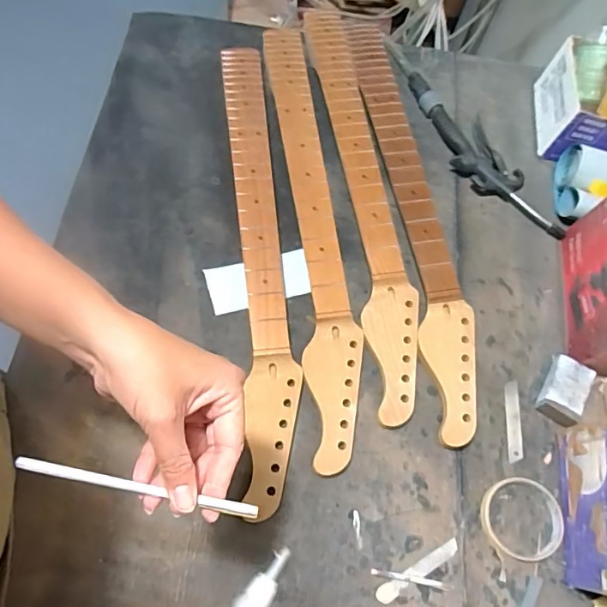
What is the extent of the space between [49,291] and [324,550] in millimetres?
378

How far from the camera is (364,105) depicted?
741 mm

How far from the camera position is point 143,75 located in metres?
0.76

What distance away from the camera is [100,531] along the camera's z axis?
0.49 m

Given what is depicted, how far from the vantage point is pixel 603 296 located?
1.919 feet

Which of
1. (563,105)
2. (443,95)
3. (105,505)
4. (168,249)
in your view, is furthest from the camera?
(443,95)

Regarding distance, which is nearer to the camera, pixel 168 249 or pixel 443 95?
pixel 168 249

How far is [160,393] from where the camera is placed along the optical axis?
301mm

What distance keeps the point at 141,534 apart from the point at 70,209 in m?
0.41

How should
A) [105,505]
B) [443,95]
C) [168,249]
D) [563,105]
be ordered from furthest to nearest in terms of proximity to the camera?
[443,95]
[563,105]
[168,249]
[105,505]

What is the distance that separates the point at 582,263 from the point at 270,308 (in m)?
0.40

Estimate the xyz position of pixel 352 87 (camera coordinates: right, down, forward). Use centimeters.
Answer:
(7.1, -31.1, 75.2)

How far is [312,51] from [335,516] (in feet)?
2.19

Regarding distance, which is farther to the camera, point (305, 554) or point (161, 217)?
point (161, 217)

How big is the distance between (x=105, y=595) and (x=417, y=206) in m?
0.58

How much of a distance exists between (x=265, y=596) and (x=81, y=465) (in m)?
0.29

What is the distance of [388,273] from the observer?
0.63 meters

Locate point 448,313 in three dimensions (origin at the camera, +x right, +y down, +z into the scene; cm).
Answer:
(17.8, 1.4, 61.8)

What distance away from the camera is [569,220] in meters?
0.69

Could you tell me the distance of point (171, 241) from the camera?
65.0 cm

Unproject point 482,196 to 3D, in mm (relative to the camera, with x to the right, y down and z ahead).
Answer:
(249, -147, 716)

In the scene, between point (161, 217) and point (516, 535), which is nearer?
point (516, 535)

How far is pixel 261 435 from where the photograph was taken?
0.54 metres
